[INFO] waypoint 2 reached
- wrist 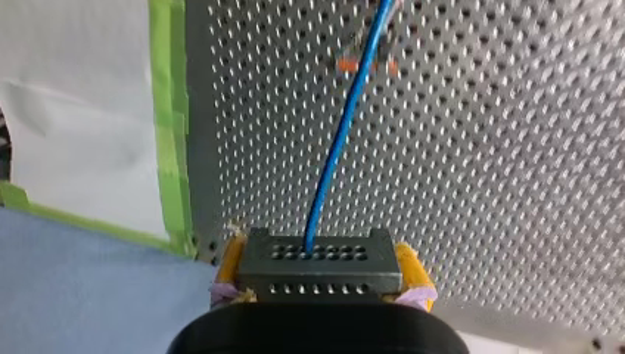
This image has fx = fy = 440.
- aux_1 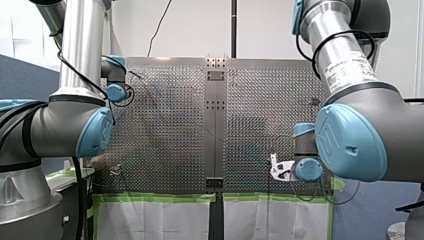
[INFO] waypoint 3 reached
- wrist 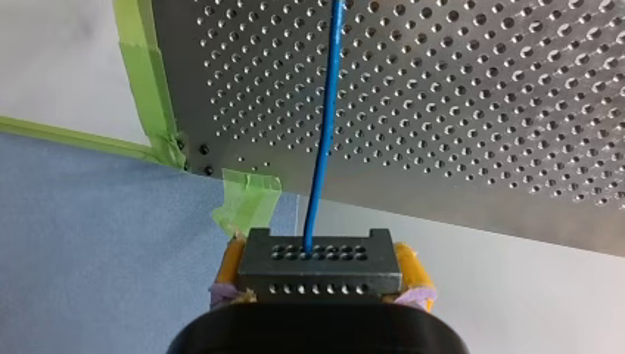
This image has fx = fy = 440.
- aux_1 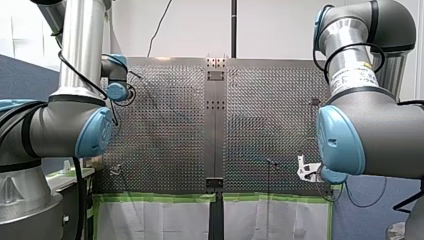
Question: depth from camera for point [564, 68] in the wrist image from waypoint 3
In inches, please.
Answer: ~13.6 inches

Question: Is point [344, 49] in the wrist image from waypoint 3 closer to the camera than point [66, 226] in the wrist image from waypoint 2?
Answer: Yes

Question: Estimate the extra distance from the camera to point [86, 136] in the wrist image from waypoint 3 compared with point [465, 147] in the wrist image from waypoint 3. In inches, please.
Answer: ~5.3 inches

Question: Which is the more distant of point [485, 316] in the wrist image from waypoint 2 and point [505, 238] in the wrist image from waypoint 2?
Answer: Point [485, 316] in the wrist image from waypoint 2

